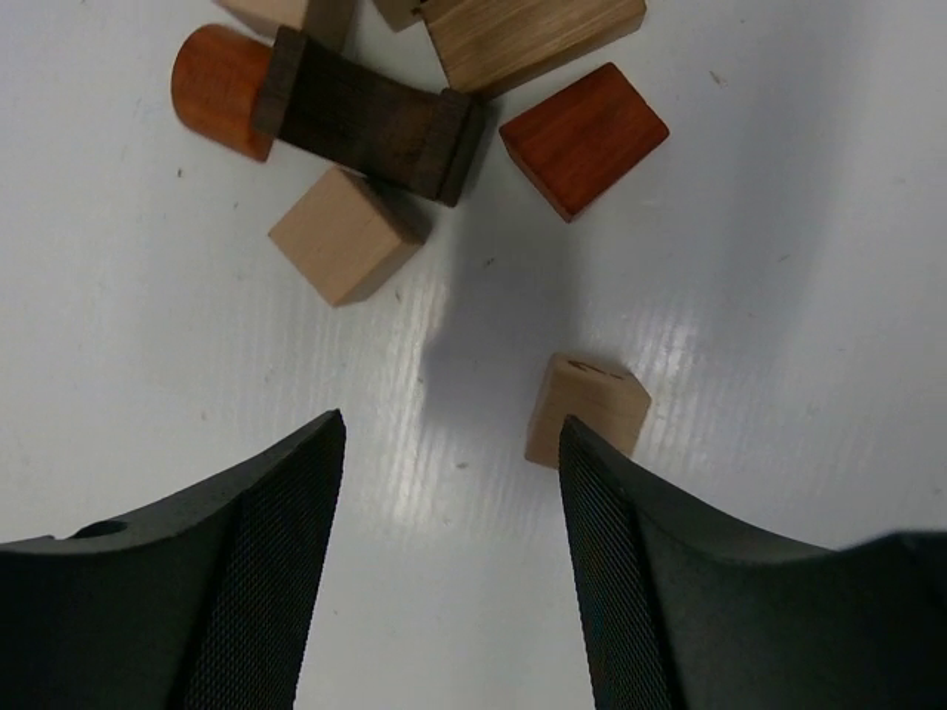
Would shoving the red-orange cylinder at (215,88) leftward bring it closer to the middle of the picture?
no
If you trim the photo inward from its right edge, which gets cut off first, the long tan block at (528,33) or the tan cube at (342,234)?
the long tan block
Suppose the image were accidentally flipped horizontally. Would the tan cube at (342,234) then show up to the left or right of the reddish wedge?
right
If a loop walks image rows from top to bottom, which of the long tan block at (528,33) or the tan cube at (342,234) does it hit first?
the long tan block
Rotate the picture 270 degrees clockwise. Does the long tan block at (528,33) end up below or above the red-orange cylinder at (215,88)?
above
